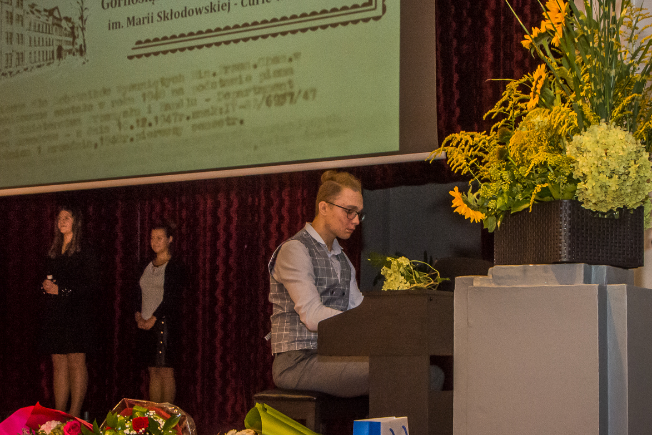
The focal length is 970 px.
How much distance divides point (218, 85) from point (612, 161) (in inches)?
83.7

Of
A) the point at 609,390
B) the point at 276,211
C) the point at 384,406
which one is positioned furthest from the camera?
the point at 276,211

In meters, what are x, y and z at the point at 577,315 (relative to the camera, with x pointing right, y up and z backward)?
(0.48, -0.19, -1.86)

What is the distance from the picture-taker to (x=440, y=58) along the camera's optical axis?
18.4 ft

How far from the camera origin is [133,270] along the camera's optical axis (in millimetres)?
6616

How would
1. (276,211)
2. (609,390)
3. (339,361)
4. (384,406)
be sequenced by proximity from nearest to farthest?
1. (609,390)
2. (384,406)
3. (339,361)
4. (276,211)

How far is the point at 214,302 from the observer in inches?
250

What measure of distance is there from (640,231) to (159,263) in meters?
4.64

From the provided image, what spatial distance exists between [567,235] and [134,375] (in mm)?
4992

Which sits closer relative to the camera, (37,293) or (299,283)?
(299,283)

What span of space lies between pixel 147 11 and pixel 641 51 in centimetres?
235

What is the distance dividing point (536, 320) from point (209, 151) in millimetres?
2017

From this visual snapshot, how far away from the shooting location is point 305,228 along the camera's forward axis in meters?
3.68

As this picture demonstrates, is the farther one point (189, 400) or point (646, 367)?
point (189, 400)

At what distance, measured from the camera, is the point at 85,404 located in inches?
257

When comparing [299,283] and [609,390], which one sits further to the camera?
[299,283]

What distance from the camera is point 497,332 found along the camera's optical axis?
1.95m

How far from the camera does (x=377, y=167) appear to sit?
5987 millimetres

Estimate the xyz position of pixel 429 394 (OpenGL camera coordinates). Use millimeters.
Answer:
(248, -424, -2360)

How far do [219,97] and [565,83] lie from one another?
1867 mm

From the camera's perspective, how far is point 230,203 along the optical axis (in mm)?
6322

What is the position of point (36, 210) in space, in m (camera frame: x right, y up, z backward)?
(-1.99, 0.05, -6.67)

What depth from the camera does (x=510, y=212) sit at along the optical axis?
202 cm
